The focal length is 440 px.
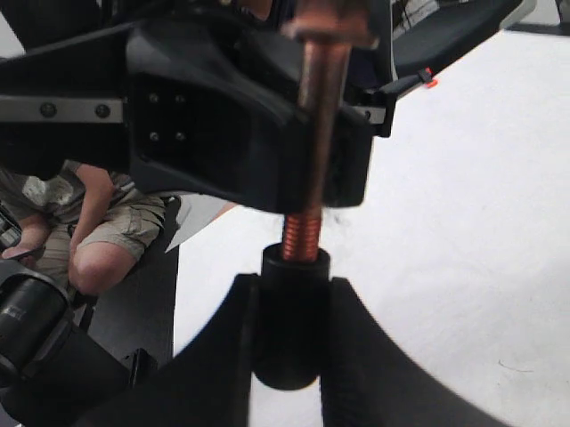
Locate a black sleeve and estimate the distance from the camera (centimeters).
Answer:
(290,332), 10.8 centimeters

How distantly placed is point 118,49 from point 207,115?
0.131ft

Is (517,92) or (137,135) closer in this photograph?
(137,135)

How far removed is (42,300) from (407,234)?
345 millimetres

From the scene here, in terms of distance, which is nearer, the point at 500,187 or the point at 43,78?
the point at 43,78

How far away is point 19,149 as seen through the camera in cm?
15.0

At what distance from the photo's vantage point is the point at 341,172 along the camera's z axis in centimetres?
10.7

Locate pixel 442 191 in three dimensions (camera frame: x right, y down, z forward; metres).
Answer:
(0.155, -0.003, 0.438)

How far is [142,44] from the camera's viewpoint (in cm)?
12.1

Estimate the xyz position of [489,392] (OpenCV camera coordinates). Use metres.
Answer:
(0.123, 0.121, 0.268)

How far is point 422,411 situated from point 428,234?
354 millimetres

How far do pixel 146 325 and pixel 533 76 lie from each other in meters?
0.551

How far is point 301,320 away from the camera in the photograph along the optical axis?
0.107m

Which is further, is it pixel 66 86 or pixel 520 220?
pixel 520 220

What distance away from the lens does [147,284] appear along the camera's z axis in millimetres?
650

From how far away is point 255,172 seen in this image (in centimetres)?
9.6

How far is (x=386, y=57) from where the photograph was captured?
91.0 centimetres

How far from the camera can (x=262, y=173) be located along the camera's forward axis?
9.5cm
